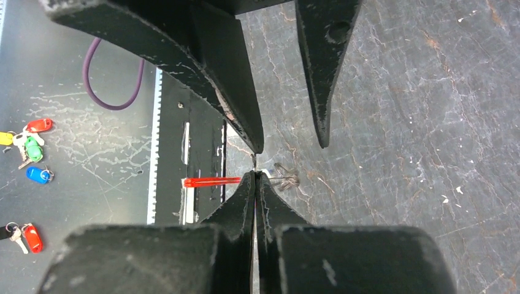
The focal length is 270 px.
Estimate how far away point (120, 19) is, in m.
0.07
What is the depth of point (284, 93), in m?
0.44
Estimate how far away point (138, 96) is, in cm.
46.9
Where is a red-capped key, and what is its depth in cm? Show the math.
Position in the image: (38, 125)
Opposite edges: (26, 128), (52, 123)
Span in pixels = √((52 - 26)² + (128 - 123)²) = 26 px
Actual span ≈ 4.9 cm
Depth = focal length × actual span / span in pixels = 270 × 4.9 / 26 = 50.9 cm
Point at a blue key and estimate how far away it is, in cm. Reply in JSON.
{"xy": [38, 174], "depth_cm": 46.5}
